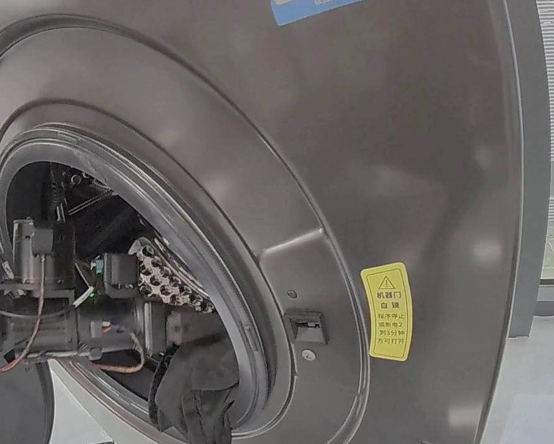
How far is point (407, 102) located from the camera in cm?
10.2

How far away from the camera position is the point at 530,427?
420 millimetres

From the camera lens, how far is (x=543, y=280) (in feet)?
2.230

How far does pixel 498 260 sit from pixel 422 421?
111 millimetres

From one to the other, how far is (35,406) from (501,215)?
1.707 feet

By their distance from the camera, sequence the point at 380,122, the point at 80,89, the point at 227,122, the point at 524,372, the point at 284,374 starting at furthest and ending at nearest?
the point at 524,372 > the point at 284,374 > the point at 80,89 > the point at 227,122 > the point at 380,122

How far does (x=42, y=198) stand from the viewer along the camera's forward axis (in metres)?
0.298

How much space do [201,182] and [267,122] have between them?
0.162 ft

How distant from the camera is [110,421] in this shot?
412 mm

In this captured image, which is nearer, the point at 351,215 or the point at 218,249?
the point at 351,215

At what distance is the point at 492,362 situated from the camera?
12.5 centimetres

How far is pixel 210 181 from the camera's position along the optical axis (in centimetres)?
15.3

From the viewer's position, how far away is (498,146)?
9.5 cm

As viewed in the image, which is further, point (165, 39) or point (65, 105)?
point (65, 105)

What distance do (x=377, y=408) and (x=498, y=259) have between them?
0.369 feet

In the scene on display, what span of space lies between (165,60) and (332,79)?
7.1 cm

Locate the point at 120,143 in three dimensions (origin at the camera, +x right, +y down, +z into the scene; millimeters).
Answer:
(-84, -45, 166)

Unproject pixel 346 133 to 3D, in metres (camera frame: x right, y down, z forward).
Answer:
(0.024, -0.031, 0.114)

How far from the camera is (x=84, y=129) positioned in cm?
17.2

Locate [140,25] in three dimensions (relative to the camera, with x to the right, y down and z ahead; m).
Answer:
(-0.056, -0.086, 0.124)

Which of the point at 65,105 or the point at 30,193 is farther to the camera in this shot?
the point at 30,193

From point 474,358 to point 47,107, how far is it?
27.6cm

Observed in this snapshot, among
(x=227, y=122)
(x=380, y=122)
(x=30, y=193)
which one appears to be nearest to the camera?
(x=380, y=122)
